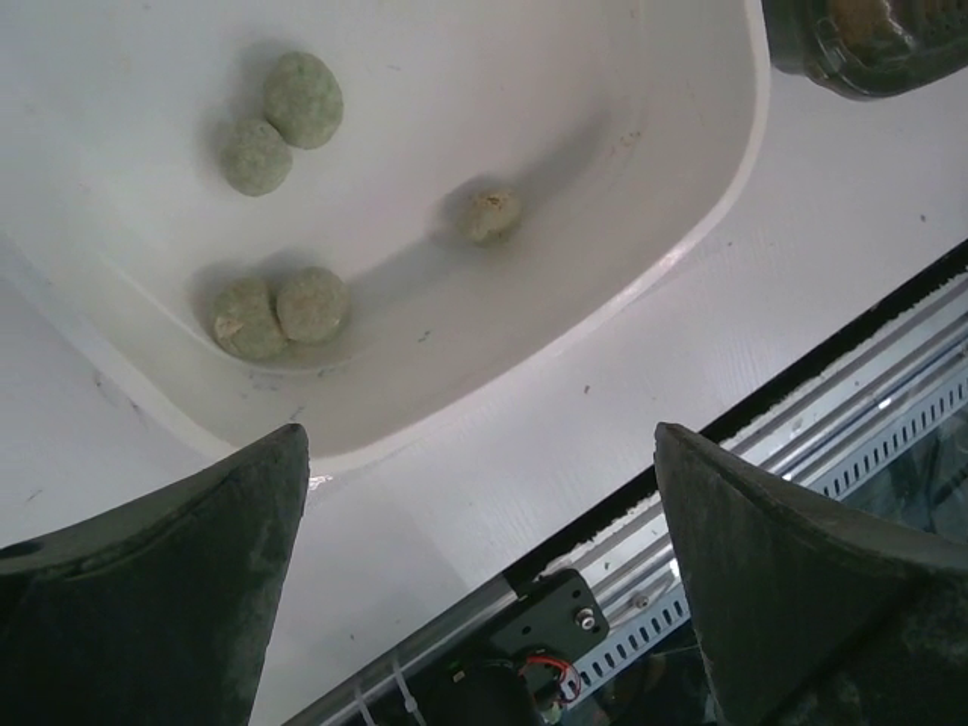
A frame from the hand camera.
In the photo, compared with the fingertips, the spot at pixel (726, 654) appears lower.
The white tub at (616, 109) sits 29.8 cm from the camera.
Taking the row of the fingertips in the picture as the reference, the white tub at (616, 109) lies above it.
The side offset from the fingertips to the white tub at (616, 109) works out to 6.8 cm to the right.
